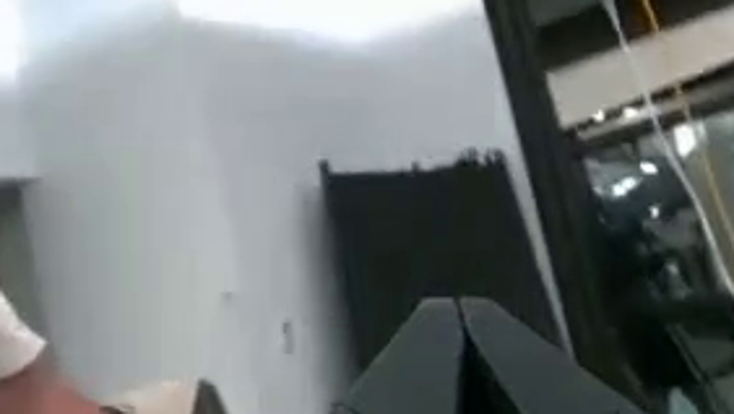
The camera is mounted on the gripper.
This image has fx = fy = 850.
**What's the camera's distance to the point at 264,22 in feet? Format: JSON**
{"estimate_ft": 11.5}

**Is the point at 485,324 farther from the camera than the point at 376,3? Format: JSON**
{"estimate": false}

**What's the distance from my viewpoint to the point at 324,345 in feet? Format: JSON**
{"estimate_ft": 10.7}

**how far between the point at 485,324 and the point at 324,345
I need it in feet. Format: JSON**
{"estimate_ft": 10.6}

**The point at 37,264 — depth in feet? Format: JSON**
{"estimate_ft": 11.4}

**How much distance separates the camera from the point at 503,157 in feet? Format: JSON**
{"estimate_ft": 11.6}

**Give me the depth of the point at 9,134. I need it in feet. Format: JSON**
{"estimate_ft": 11.4}

